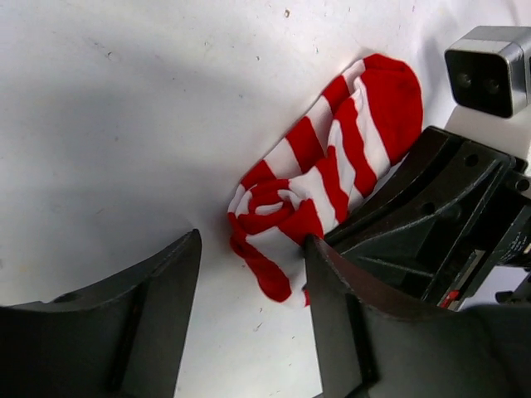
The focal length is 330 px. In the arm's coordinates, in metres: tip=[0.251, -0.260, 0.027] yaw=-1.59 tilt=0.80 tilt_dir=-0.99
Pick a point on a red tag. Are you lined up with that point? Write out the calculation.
Red tag: pixel (452, 297)
Where the gripper would land if lowered vertically: (251, 239)
Error right in the picture ≈ 0.100 m
Error up in the picture ≈ -0.051 m
Picture right, in the arm's axes = (cos(yaw), sin(yaw)) = (cos(-1.59), sin(-1.59)) = (-0.019, -1.000)
Picture up, in the arm's axes = (-sin(yaw), cos(yaw)) = (1.000, -0.019)
Move = error right × picture right + error up × picture up = 0.100 × (-0.019, -1.000) + (-0.051) × (1.000, -0.019) = (-0.053, -0.099) m
Goal = tip + move = (0.251, -0.260) + (-0.053, -0.099) = (0.198, -0.359) m
Distance to move = √((-0.053)² + (-0.099)²) = 0.112 m
Lined up (within 0.02 m)? 0.112 ≥ 0.02, so no
